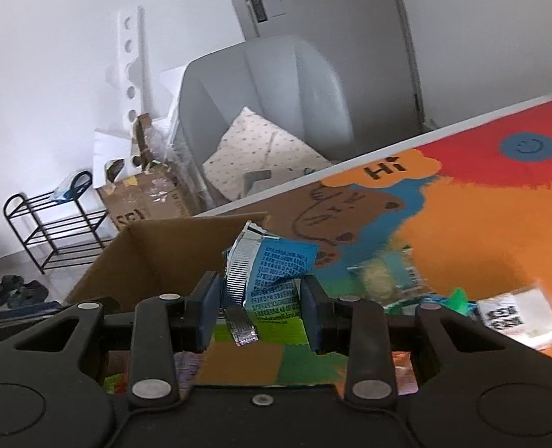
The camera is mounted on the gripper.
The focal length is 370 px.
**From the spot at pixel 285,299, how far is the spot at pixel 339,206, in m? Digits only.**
0.350

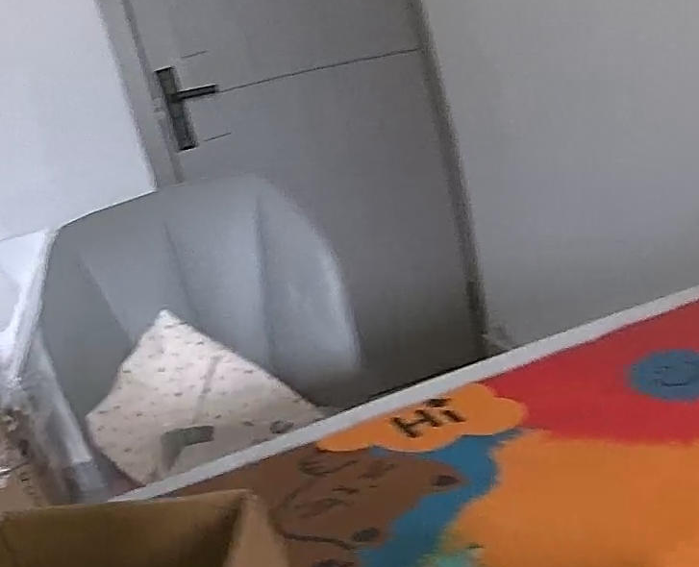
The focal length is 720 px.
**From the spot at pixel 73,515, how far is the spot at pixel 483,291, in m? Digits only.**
1.992

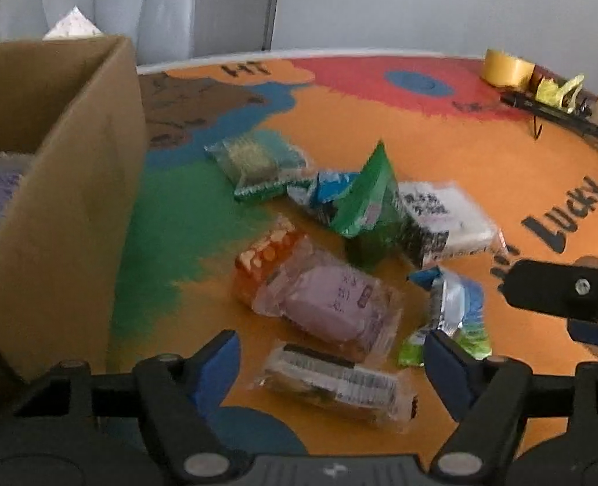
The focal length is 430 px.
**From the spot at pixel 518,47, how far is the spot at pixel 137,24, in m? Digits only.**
0.940

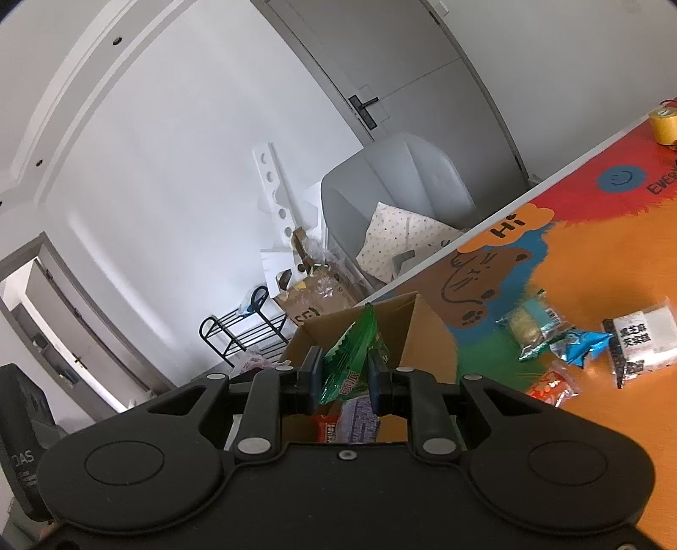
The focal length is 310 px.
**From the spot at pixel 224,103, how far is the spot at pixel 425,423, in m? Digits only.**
2.043

